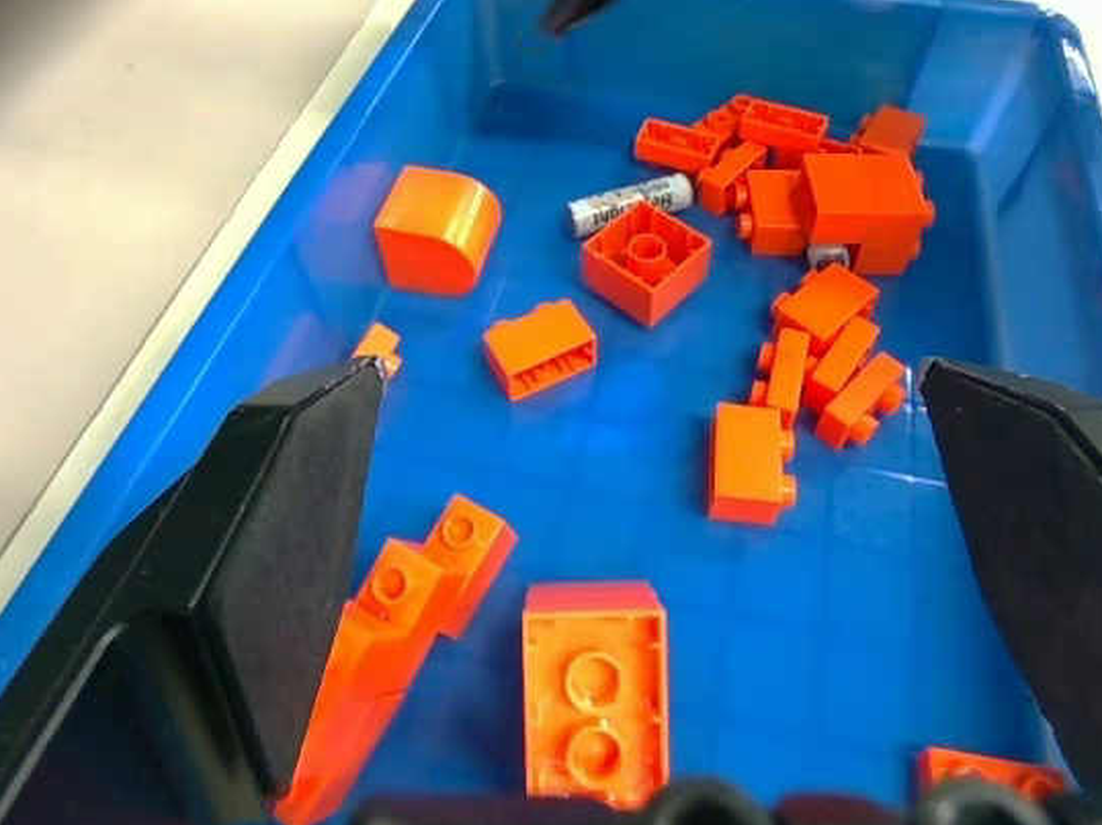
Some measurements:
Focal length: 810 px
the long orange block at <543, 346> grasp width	0.032 m
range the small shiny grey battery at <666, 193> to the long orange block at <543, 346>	0.078 m
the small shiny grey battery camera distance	0.281 m
